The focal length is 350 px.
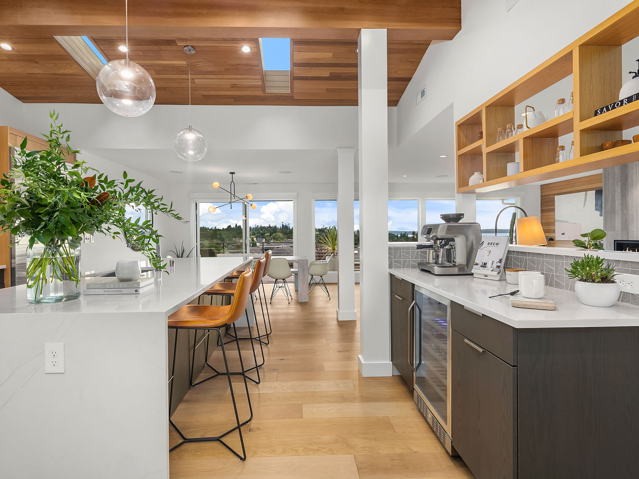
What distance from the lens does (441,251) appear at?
2.51 meters

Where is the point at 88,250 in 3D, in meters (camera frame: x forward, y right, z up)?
(5.20, -3.57, -0.18)

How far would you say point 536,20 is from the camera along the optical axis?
2106mm

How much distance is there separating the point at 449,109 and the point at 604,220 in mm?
1562

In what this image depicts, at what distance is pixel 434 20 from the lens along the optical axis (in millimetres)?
2989

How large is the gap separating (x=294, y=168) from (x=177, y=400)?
15.5ft

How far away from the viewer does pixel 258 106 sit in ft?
15.7

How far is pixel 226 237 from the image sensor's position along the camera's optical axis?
8.23m

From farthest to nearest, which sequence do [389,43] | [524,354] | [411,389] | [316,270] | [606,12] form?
[316,270] → [389,43] → [411,389] → [606,12] → [524,354]

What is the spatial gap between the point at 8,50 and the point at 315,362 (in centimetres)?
436

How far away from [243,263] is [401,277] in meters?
1.59

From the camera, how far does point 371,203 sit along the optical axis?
2.85 meters

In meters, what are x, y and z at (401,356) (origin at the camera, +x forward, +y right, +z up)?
(2.54, 0.59, -0.85)

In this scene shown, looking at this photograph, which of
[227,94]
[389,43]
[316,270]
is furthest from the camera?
[316,270]

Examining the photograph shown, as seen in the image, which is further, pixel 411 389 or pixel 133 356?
pixel 411 389

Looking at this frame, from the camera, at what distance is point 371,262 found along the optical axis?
286cm

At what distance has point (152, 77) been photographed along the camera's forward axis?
4.02 meters

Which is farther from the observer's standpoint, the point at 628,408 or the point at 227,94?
the point at 227,94

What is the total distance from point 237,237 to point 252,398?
622 centimetres

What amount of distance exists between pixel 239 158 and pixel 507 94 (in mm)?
3973

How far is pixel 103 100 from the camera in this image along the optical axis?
1947 millimetres

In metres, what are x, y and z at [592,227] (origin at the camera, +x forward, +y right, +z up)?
(2.61, 1.99, 0.09)
